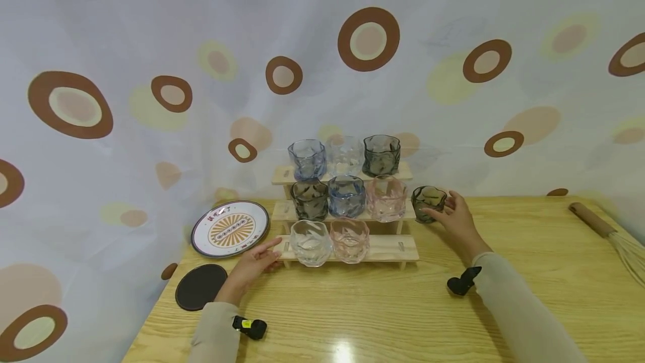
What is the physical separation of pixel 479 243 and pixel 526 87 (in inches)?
12.91

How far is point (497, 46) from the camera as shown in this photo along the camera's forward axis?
1.351 ft

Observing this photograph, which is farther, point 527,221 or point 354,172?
point 527,221

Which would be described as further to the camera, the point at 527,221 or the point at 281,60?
the point at 527,221

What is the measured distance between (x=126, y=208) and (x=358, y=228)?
1.452ft

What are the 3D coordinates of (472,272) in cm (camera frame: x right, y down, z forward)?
(26.8, 17.2, 43.0)

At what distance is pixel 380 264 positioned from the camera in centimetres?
53.3

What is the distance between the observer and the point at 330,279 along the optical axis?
0.514m

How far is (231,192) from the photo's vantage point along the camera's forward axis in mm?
724

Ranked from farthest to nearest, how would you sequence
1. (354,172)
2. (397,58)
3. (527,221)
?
(527,221) > (354,172) > (397,58)

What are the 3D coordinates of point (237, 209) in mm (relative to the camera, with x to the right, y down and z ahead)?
(-220, 84, 697)

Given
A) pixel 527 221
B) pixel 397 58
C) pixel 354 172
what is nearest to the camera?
pixel 397 58

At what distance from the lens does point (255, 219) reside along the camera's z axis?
666 millimetres

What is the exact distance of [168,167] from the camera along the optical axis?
533 millimetres

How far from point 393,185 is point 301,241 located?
23.1 centimetres

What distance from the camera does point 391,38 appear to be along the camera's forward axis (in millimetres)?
412

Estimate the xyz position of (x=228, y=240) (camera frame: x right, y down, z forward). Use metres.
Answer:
(-0.221, 0.160, 0.627)

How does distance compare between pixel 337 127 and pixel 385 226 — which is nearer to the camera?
pixel 337 127

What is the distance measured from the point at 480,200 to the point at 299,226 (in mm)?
470

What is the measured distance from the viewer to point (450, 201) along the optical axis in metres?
0.601

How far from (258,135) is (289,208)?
0.646 ft

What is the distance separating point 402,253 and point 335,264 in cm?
14.4

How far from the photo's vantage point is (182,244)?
0.606m
